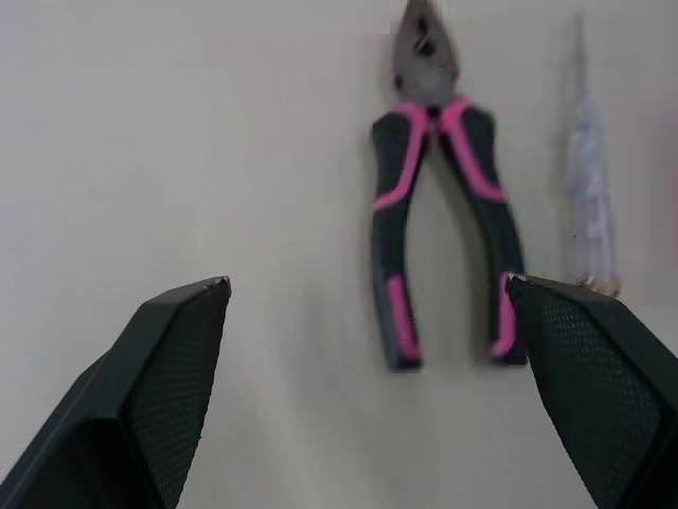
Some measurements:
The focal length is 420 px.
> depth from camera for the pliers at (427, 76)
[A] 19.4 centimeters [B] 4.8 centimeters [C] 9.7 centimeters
[A]
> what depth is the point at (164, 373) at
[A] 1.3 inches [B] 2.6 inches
[B]
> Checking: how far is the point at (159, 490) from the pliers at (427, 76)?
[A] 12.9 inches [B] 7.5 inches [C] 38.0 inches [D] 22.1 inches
[B]
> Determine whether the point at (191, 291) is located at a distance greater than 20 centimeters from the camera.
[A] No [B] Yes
[A]
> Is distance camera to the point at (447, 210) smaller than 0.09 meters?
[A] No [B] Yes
[A]
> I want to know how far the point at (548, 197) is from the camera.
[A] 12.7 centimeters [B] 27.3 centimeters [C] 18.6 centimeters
[C]
